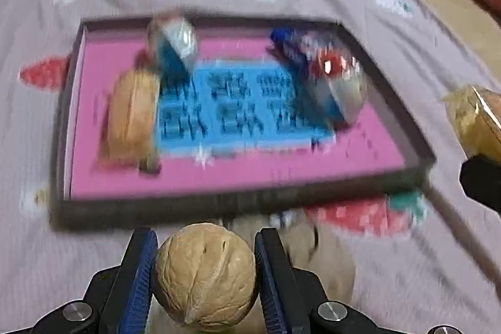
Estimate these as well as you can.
Query: Which side of centre would the wrapped tan bun appear on in a copy of this photo wrongly mirrored left-to-right once, left or right? Format: JSON
Result: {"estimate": "right"}
Query: For the wrinkled shell and the silver-and-blue foil egg seen at x=175, y=44 to be equally far from the camera by moving only the silver-and-blue foil egg seen at x=175, y=44, should the silver-and-blue foil egg seen at x=175, y=44 go toward the camera or away from the camera? Format: JSON
Result: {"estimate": "toward the camera"}
Query: If the wrinkled shell is ranked as more distant from the camera than the silver-and-blue foil egg seen at x=175, y=44, is that ranking correct or wrong? Format: JSON
Result: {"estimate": "wrong"}
